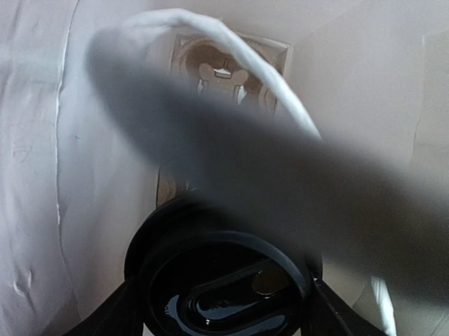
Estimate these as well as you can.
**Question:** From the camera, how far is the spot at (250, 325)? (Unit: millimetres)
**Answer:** 80 millimetres

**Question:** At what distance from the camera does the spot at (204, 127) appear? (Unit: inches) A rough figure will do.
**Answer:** 7 inches

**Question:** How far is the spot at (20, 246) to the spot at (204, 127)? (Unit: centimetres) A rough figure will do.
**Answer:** 22 centimetres

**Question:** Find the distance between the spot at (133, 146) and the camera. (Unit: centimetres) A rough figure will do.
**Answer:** 20 centimetres

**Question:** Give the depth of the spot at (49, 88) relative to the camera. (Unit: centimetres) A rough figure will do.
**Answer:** 17 centimetres

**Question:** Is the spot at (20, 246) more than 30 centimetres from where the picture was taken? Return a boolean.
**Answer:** false

